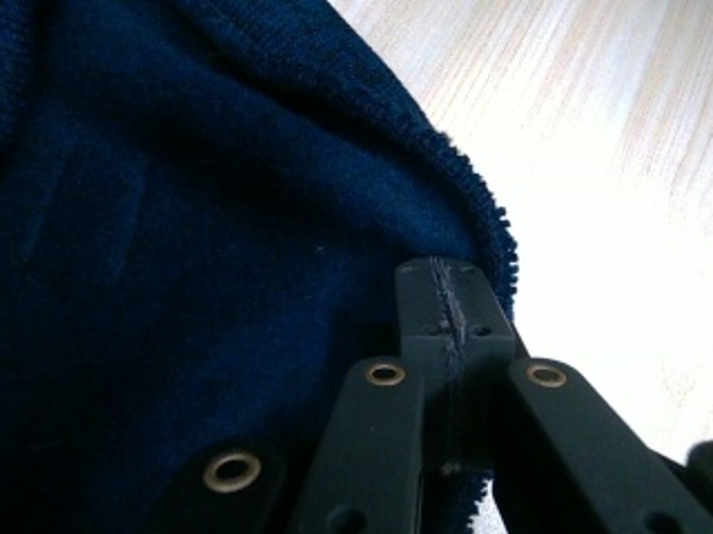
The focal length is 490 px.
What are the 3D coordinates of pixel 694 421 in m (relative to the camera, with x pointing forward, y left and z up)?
(0.117, -0.087, -0.040)

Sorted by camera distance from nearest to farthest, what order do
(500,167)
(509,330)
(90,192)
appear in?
(509,330) → (90,192) → (500,167)

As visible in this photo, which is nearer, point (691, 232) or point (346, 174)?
point (346, 174)

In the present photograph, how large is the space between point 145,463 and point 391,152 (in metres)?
0.079

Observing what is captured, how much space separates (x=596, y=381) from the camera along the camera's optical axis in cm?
11.8

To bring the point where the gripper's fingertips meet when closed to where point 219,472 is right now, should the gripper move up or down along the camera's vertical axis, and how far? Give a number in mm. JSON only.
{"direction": "down", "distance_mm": 17}

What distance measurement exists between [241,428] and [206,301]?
0.98 inches

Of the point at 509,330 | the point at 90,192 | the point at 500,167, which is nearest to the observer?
the point at 509,330

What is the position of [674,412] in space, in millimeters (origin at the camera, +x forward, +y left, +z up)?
(117, -82, -38)

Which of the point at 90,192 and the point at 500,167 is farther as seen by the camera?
the point at 500,167

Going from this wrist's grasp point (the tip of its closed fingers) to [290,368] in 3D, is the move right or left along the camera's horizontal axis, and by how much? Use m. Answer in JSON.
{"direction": "left", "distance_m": 0.031}

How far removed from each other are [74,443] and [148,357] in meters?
0.018

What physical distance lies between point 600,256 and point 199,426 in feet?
0.354

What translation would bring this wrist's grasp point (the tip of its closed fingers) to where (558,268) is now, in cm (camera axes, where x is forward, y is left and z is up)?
(1.4, -3.6, 0.7)

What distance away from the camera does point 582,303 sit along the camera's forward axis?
0.124 meters

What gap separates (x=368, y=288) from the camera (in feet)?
0.331

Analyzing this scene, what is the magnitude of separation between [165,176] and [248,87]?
2.8cm

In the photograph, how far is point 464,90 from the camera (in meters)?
0.140

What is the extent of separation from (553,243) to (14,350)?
0.123 metres

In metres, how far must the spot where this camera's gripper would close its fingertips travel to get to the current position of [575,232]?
0.049

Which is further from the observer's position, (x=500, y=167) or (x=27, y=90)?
(x=500, y=167)

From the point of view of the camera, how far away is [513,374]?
70mm

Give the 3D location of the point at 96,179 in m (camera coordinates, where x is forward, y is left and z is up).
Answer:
(0.100, 0.051, 0.018)

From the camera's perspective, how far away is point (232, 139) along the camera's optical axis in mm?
102

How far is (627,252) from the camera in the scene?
130 millimetres

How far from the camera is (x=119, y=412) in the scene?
8.9 cm

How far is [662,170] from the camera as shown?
14.0 cm
